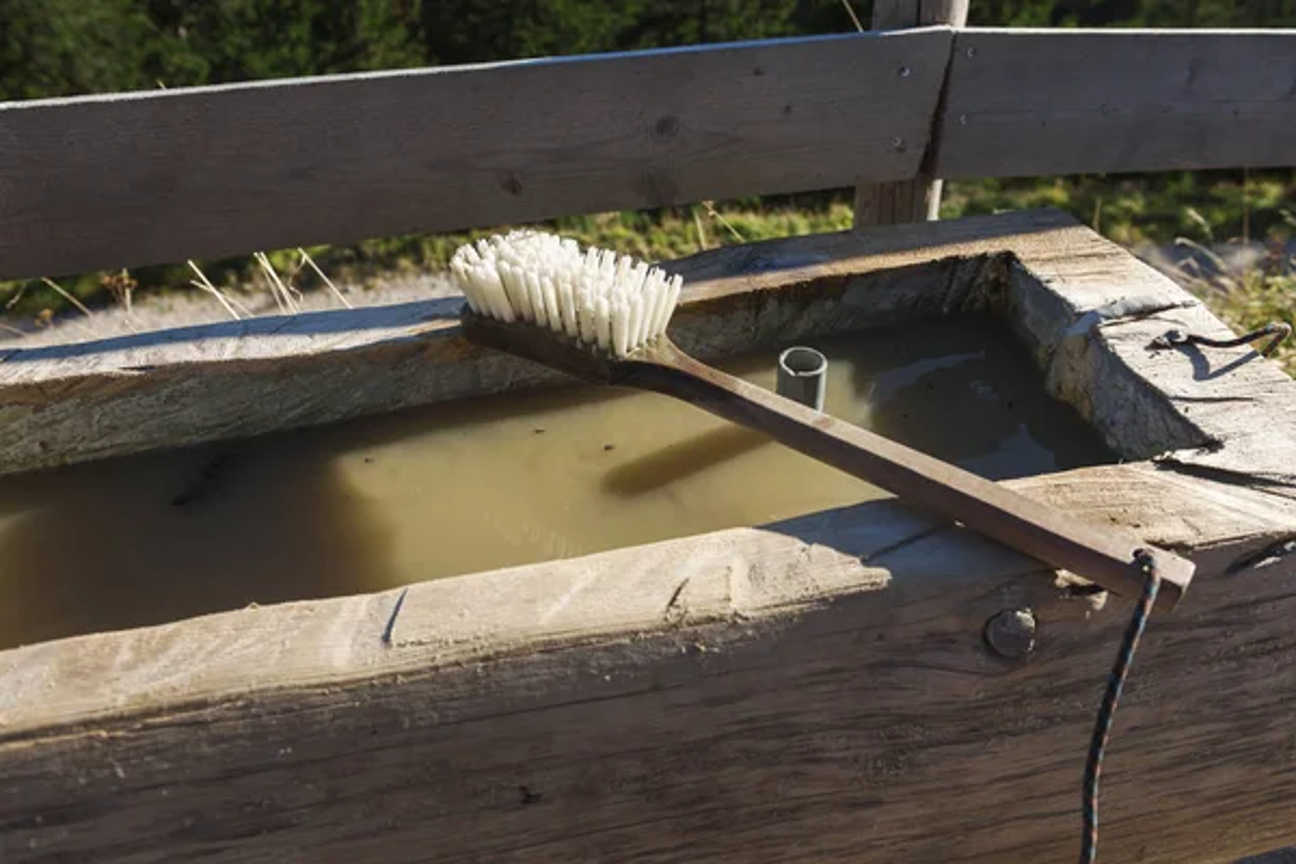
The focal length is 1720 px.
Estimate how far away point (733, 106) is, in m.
1.098
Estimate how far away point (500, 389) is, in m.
1.006
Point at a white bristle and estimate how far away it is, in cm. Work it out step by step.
Pixel: (567, 290)
Endpoints: (450, 262), (672, 312)
Apparent size = sqrt((672 - 450)^2 + (312 - 262)^2) = 228 px
Actual size: about 11.9 cm
Distance from the camera = focal length * actual size / apparent size = 1720 * 11.9 / 228 = 89.8 cm
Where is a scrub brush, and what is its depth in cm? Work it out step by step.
Pixel: (638, 355)
Endpoints: (456, 258), (1176, 595)
Apparent size = sqrt((1176 - 456)^2 + (595 - 258)^2) = 795 px
Actual size: about 41.2 cm
Distance from the camera = focal length * actual size / apparent size = 1720 * 41.2 / 795 = 89.1 cm
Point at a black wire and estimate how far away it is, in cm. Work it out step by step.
Pixel: (1243, 340)
Endpoints: (1152, 342), (1290, 333)
Apparent size = sqrt((1290 - 1152)^2 + (342 - 333)^2) = 138 px
Actual size: about 7.2 cm
Distance from the camera = focal length * actual size / apparent size = 1720 * 7.2 / 138 = 89.7 cm
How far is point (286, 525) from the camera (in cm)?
91.9
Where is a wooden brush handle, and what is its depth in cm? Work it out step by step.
Pixel: (912, 476)
Endpoints: (614, 363), (1184, 588)
Apparent size = sqrt((1184 - 614)^2 + (588 - 363)^2) = 613 px
Actual size: about 28.2 cm
Distance from the camera = focal length * actual size / apparent size = 1720 * 28.2 / 613 = 79.1 cm
